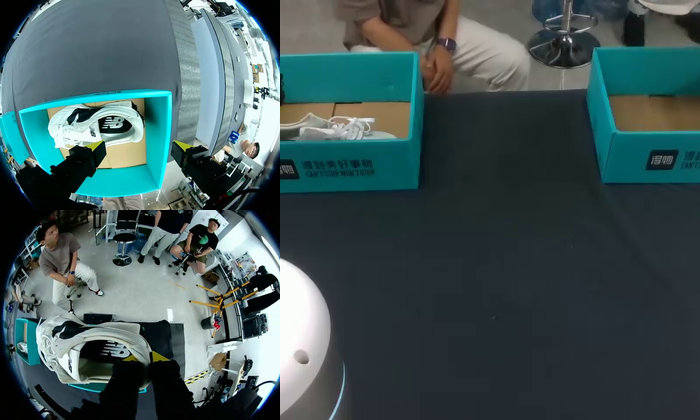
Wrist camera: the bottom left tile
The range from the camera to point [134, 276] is 149.1 cm.
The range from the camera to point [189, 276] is 190.7 cm.
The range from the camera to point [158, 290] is 154.3 cm.
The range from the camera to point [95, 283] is 99.4 cm.
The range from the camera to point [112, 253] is 150.9 cm.
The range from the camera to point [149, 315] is 138.9 cm.
